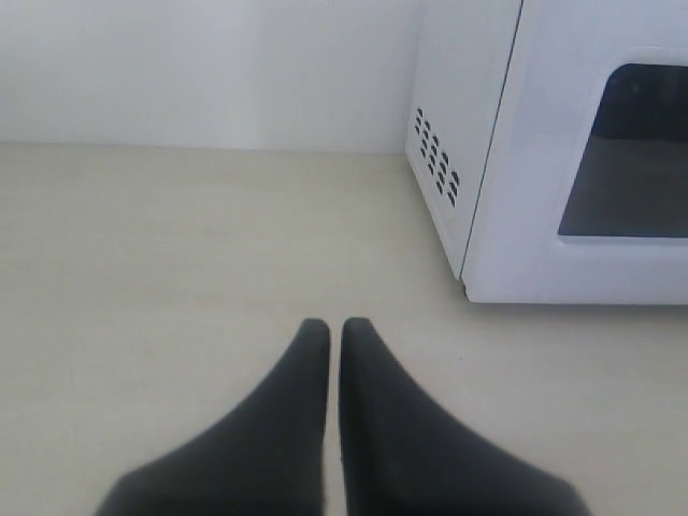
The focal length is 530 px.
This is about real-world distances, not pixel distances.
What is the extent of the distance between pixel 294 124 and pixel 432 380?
384 millimetres

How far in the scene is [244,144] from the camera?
64.9 centimetres

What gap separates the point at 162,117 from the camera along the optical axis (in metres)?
0.628

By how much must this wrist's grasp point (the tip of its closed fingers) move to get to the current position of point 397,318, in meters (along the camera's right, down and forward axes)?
(0.041, 0.032, 0.283)

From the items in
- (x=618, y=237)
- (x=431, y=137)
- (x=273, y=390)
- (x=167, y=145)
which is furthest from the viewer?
(x=167, y=145)

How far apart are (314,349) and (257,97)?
1.834 feet

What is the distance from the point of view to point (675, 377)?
369mm

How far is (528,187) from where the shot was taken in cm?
35.7

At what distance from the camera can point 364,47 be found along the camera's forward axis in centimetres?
59.3

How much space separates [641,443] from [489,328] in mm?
117

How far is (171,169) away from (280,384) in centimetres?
57.3

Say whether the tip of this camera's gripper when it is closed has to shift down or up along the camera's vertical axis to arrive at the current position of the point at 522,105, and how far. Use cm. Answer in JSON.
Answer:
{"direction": "up", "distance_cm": 11.1}

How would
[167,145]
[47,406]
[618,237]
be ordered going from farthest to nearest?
[167,145]
[618,237]
[47,406]

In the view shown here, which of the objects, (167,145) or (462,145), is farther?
(167,145)

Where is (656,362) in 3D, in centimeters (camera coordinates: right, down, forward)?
(22.4, 9.1, 38.1)

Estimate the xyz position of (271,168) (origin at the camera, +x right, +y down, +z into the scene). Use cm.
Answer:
(-8.3, -7.8, 62.7)

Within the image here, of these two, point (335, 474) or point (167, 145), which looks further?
point (167, 145)

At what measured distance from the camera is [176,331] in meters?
0.386

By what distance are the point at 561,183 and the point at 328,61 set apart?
0.334 m

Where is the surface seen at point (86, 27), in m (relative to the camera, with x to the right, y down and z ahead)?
(-0.273, -0.221, 0.572)

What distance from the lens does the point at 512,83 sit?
0.332 metres

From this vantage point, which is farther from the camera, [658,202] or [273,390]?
[658,202]

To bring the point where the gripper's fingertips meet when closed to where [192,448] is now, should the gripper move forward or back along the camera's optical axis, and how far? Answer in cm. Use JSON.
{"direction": "back", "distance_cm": 5.6}

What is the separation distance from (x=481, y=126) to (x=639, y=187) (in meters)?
0.113

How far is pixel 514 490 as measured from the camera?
5.3cm

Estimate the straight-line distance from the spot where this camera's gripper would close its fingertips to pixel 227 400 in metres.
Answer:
0.238

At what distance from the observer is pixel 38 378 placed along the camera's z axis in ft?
1.138
